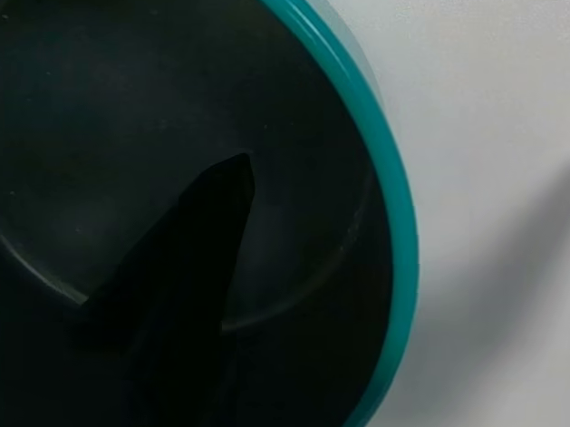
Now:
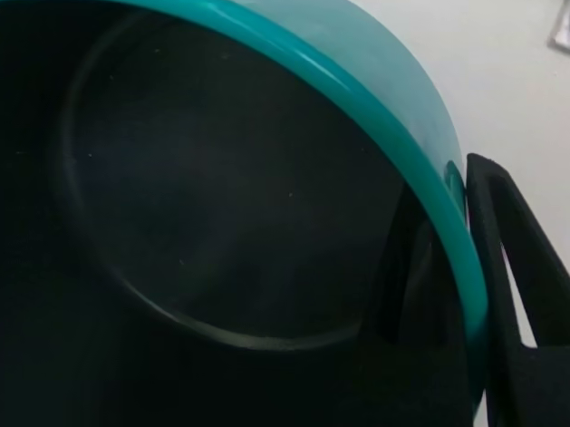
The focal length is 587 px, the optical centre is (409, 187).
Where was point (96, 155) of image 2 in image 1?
moved
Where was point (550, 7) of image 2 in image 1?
out of view
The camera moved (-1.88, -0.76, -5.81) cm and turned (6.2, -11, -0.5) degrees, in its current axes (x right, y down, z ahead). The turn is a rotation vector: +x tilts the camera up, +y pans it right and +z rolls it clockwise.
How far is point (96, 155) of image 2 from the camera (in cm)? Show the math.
Match in image 1: it moved, so can't triangulate
Estimated depth ≈ 11.1 cm
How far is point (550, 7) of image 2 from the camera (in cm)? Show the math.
Match in image 1: out of view, so can't triangulate
Estimated depth ≈ 18.9 cm
